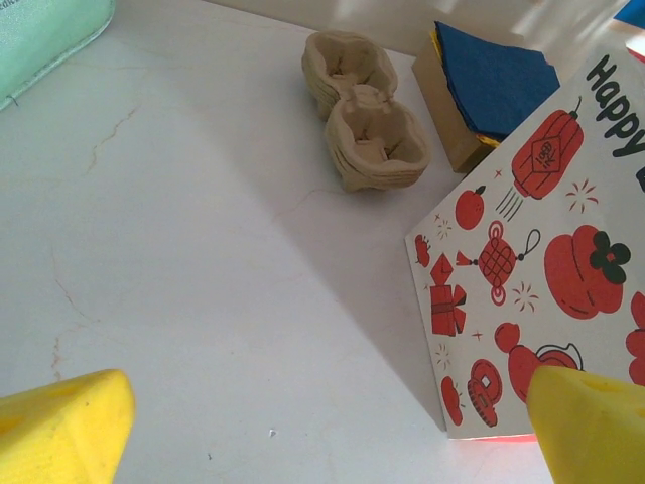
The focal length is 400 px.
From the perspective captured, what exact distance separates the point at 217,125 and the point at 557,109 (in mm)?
334

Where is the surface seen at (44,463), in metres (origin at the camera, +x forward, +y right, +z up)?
(0.067, -0.048, -0.038)

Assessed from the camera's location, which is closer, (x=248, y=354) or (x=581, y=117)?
(x=581, y=117)

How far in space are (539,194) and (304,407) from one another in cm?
24.7

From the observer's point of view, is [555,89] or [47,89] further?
[555,89]

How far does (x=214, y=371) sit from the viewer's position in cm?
32.5

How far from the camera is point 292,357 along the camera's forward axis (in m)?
0.350

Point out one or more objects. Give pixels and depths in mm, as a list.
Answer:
- bag [545, 253]: 268 mm

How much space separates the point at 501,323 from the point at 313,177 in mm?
249

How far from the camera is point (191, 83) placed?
1.521 feet

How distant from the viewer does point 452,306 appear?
36.2cm

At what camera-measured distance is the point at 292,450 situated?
12.40 inches

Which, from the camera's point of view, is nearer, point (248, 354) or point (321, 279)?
point (248, 354)

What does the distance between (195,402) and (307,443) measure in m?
0.096

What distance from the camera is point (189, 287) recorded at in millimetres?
351

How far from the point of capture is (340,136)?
1.320 ft

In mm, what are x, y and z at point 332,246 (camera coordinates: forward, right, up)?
(416, 9, -5)

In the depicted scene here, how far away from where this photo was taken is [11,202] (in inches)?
13.33
